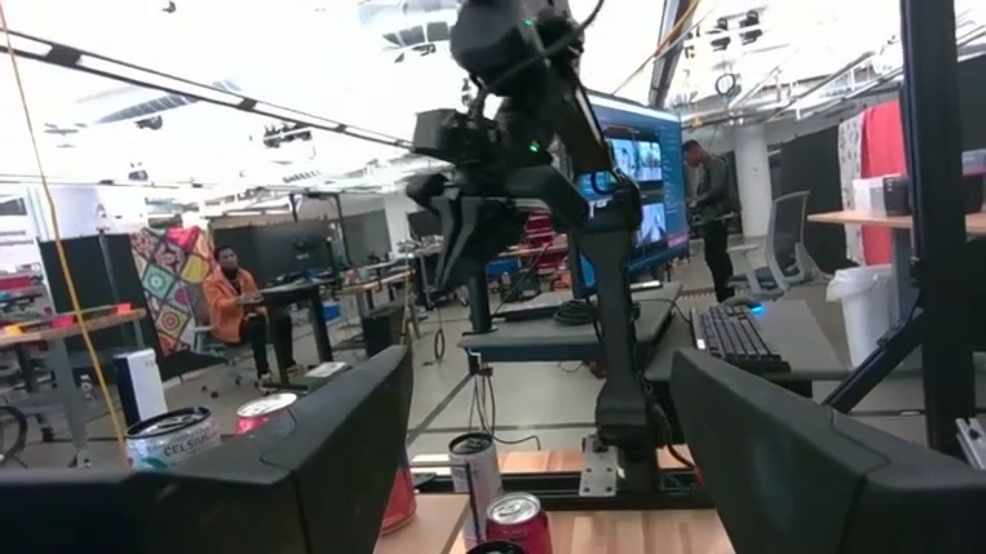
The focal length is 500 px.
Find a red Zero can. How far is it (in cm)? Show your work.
Pixel: (515, 514)
Edge pixels: (487, 523), (547, 523)
Size in the image = 547 - 487 = 60 px
Real size ≈ 5.9 cm
Depth = focal length · real size / size in the image = 500 · 5.9 / 60 = 49.2 cm
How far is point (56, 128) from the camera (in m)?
4.436
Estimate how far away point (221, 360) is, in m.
5.290
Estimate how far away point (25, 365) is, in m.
3.310
